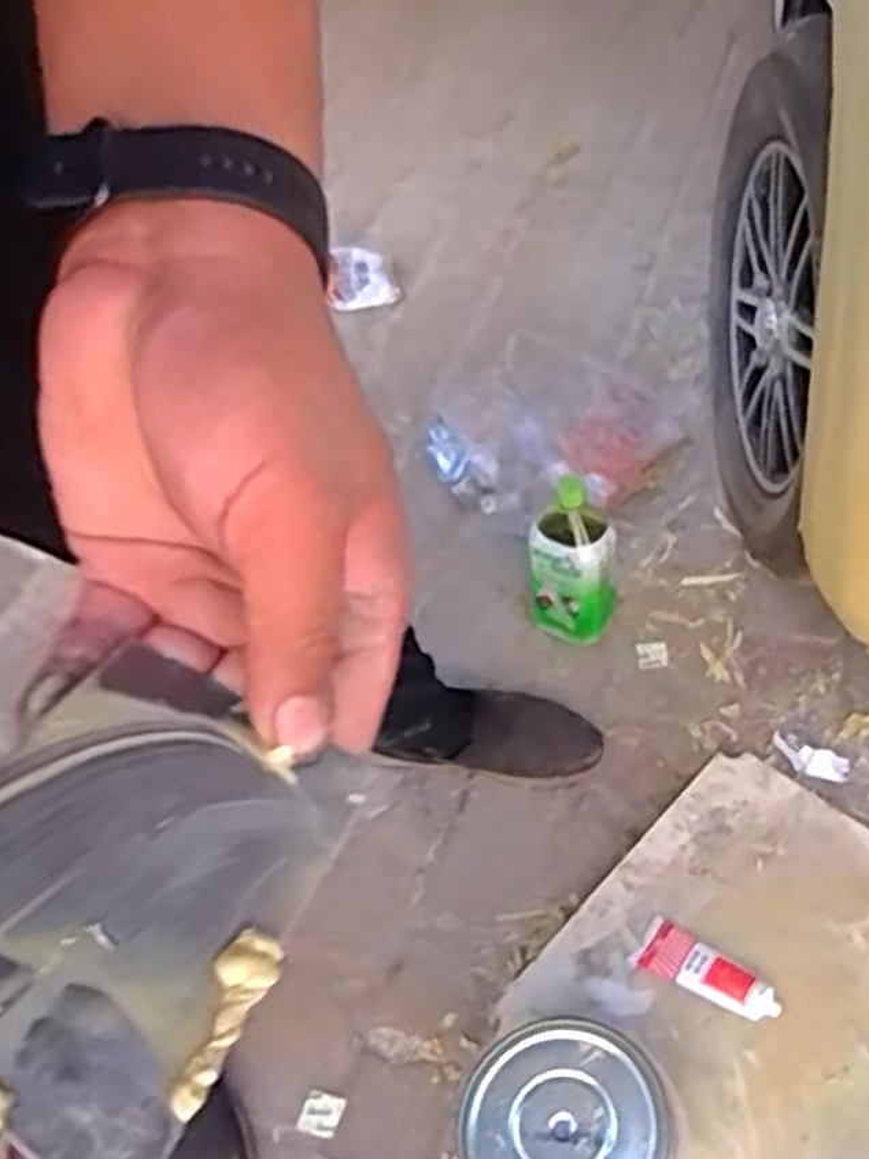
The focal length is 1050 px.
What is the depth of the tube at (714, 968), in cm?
96.6
